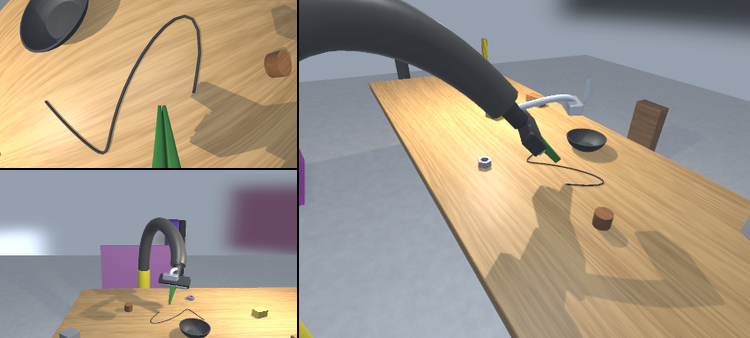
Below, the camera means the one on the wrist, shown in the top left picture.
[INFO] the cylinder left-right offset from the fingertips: 161mm to the right.
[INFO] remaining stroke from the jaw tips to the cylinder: 41mm.
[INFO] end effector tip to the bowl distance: 199mm.
